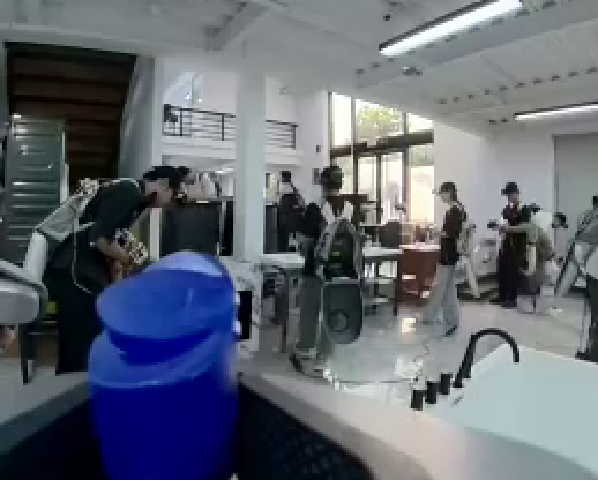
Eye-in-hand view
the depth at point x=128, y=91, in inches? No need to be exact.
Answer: roughly 128 inches
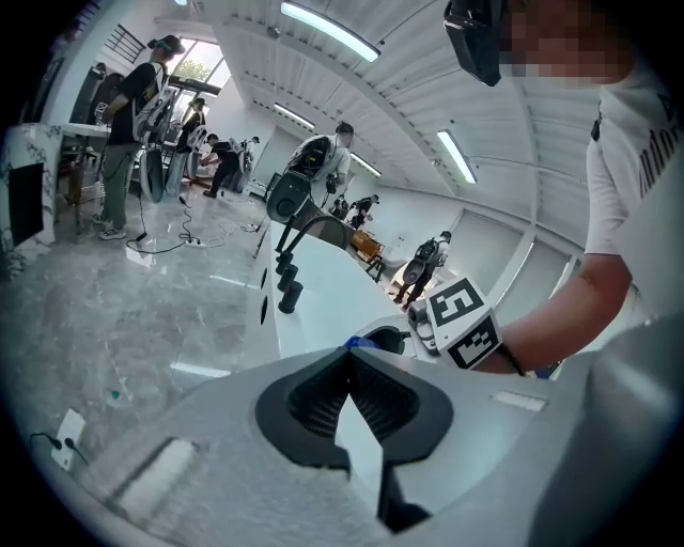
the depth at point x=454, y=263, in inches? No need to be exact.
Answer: roughly 134 inches
